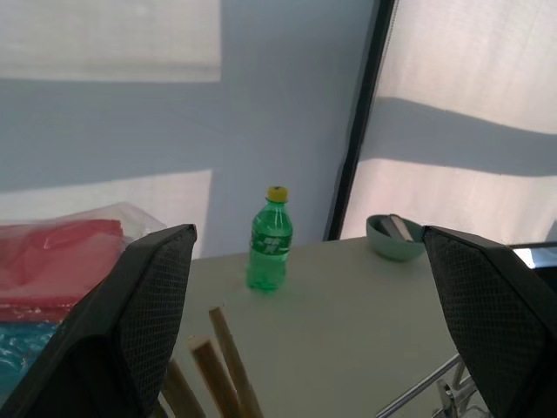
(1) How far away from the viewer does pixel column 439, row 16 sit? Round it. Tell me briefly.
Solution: Looks like 85 cm.
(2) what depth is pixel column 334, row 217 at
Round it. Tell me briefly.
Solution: Around 105 cm.
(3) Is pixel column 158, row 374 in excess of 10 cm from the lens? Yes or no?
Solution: no
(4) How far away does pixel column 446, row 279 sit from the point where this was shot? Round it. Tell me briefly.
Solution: About 9 cm from the camera.
